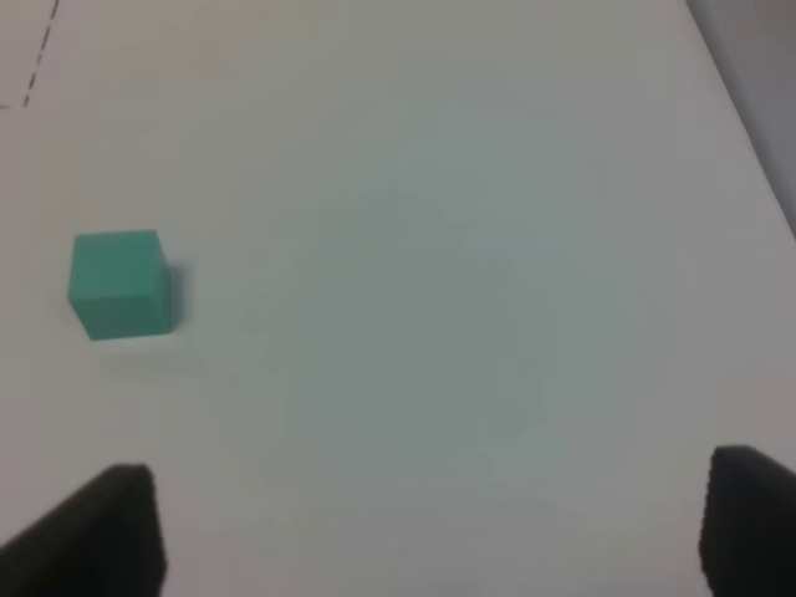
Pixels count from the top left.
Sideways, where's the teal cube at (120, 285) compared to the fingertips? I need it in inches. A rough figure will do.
Left: 5 inches.
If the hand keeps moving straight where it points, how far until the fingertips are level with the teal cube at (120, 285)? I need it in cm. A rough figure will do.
26 centimetres.
